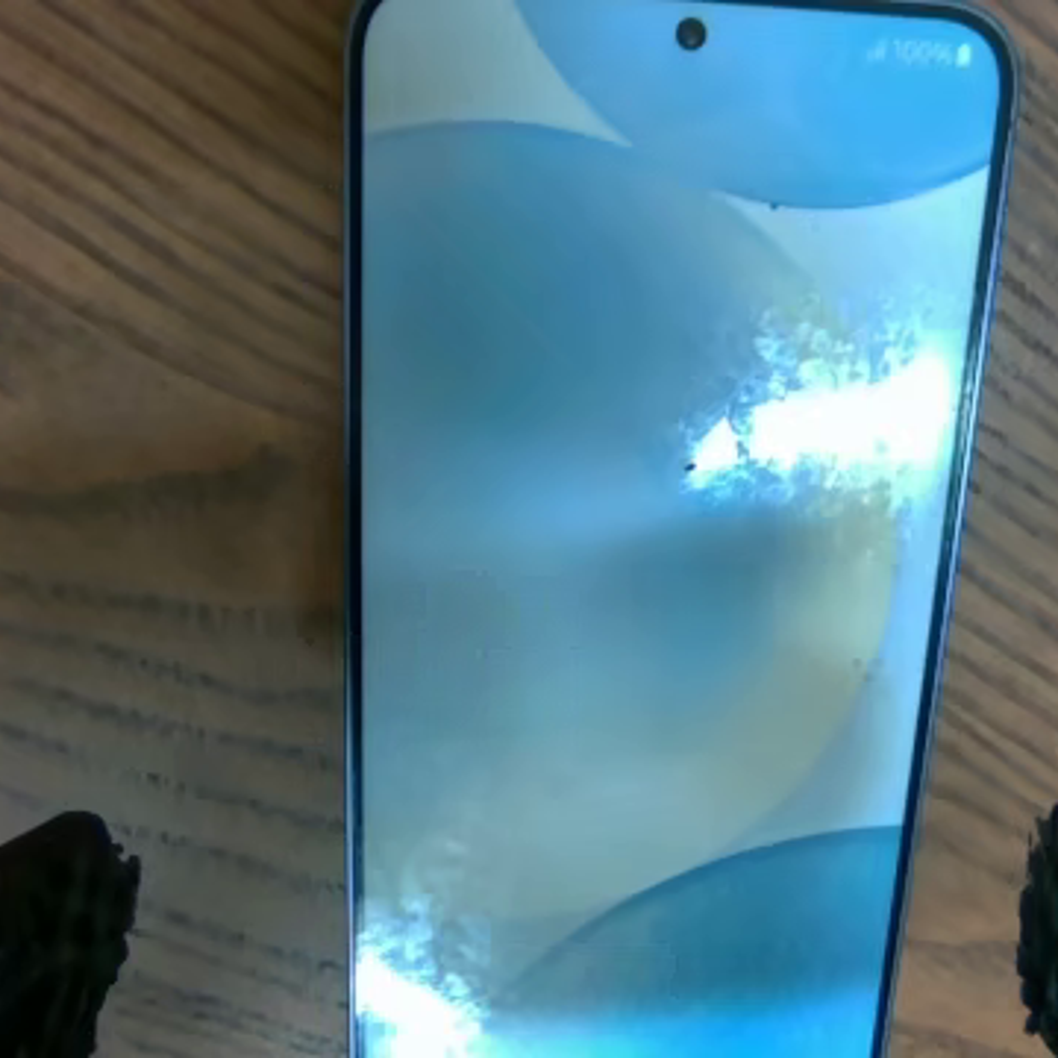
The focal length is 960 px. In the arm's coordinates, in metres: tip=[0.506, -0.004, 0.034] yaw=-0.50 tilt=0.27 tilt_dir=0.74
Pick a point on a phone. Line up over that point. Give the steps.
Phone: pixel (674, 207)
Spot straight below the gripper: (560, 748)
Error right in the picture: about 0.012 m
Error up in the picture: about 0.067 m
Picture right, in the arm's axes = (cos(yaw), sin(yaw)) = (cos(-0.50), sin(-0.50)) = (0.878, -0.479)
Picture up, in the arm's axes = (-sin(yaw), cos(yaw)) = (0.479, 0.878)
Move = error right * picture right + error up * picture up = 0.012 * (0.878, -0.479) + 0.067 * (0.479, 0.878) = (0.043, 0.053) m
Goal = tip + move = (0.506, -0.004) + (0.043, 0.053) = (0.549, 0.049) m
Length of the move = sqrt(0.043^2 + 0.053^2) = 0.068 m
Already lined up (within 0.02 m)? 0.068 >= 0.02, so no
